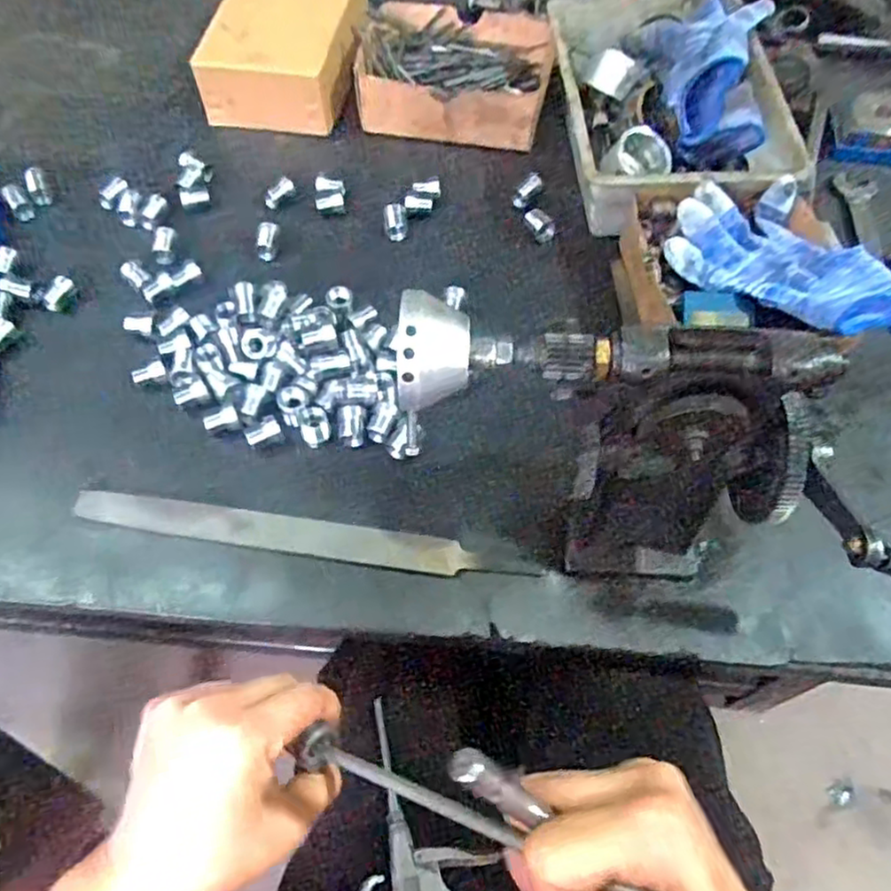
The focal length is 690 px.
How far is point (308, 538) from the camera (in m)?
0.435
